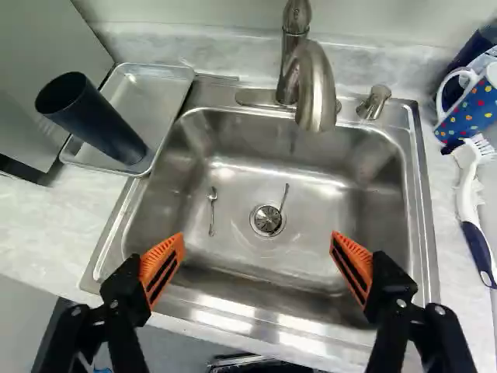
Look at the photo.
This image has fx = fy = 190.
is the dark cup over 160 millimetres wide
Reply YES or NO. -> NO
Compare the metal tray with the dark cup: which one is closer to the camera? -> the dark cup
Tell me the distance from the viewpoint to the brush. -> about 331 millimetres
